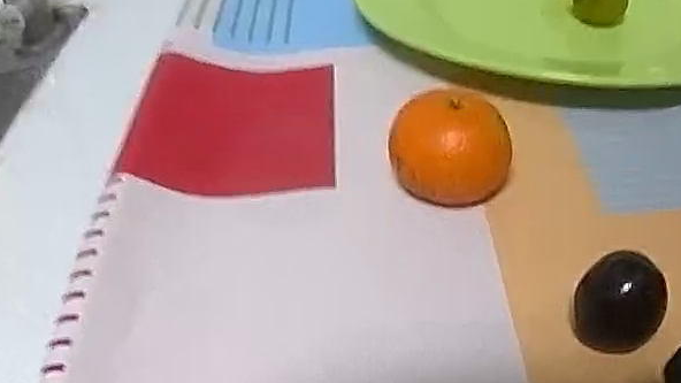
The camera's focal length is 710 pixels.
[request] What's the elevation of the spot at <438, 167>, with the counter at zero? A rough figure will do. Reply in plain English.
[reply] Its height is 2 centimeters.
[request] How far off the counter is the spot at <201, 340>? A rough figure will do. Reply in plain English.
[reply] It's 0 centimeters up.
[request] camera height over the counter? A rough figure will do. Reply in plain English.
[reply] It's 15 centimeters up.
